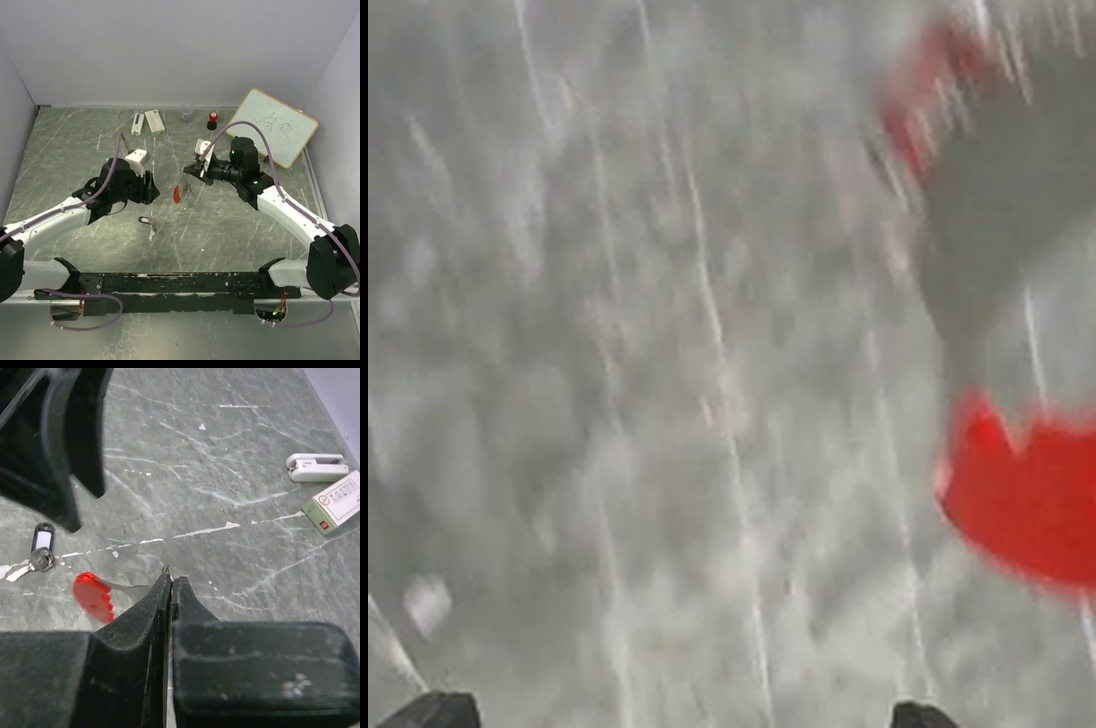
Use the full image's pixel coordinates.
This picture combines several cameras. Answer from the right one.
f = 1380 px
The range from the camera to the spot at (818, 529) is 28.0cm.
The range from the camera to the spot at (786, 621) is 27.3cm.
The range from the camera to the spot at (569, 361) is 27.1cm.
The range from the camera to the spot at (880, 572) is 28.2cm.
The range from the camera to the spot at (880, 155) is 30.2cm.
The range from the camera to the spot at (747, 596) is 27.1cm.
